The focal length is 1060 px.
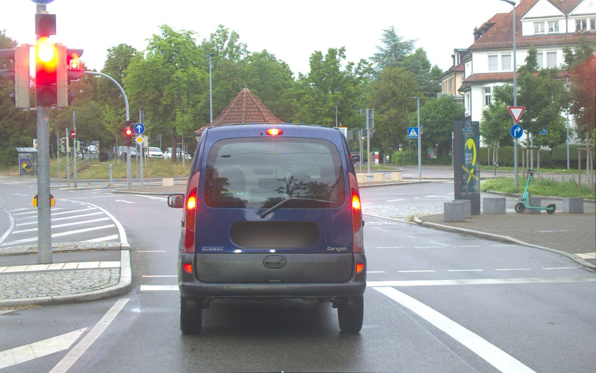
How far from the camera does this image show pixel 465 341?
9273mm

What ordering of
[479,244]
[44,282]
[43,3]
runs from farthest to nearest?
[479,244] → [43,3] → [44,282]

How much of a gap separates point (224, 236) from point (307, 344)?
1132 mm

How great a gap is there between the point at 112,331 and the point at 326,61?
232 feet

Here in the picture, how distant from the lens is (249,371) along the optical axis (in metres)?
7.83

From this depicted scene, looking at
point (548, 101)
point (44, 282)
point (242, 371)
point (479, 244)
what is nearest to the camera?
point (242, 371)

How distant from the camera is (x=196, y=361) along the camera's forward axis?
8.40 metres

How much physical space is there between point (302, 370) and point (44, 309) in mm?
4233

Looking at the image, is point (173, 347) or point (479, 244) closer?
point (173, 347)

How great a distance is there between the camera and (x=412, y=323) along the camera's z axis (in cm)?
1013

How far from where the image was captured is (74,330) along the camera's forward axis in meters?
9.69

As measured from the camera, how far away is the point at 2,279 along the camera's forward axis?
1338cm

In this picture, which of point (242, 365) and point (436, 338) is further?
point (436, 338)

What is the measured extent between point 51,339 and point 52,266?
20.6 feet

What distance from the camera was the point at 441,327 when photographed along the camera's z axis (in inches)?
391

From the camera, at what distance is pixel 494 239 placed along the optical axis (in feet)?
68.6

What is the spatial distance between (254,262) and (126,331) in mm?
1553

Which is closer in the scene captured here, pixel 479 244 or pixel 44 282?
pixel 44 282

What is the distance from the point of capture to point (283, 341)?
911 centimetres

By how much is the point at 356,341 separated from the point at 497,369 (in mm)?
1499

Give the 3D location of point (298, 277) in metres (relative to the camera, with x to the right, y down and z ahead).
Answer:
(0.02, 0.77, 8.75)

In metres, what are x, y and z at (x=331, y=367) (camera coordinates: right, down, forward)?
(0.27, 1.38, 8.03)

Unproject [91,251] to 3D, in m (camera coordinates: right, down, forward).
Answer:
(-3.44, 1.15, 17.86)
